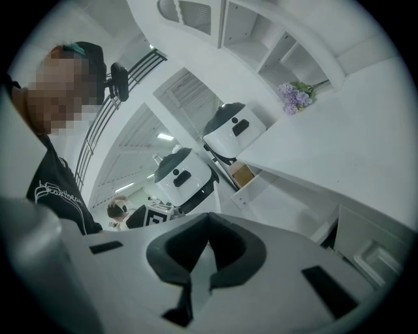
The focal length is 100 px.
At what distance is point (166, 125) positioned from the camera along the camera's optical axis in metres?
1.515

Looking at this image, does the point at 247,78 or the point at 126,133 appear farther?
the point at 126,133

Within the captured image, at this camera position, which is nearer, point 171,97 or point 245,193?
point 245,193

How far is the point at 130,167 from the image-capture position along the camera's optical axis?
3388 mm

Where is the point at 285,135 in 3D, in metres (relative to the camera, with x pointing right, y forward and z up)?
(0.213, 0.226, 0.083)

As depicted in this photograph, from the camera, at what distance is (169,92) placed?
180.9 centimetres

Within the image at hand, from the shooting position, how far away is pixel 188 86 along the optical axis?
220.1cm

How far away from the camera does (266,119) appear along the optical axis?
0.915 meters

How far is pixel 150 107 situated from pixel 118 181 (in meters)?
3.736

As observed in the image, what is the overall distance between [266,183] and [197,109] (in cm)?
413.5

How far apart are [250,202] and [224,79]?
1.269 metres

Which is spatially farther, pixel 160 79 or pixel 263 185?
pixel 160 79

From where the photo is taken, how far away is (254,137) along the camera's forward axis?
2.531ft

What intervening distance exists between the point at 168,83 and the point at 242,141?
184.2cm

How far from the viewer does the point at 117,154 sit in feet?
7.334

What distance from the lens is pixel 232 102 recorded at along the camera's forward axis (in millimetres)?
1221

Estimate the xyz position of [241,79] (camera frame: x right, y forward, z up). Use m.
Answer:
(0.313, 0.727, 0.810)

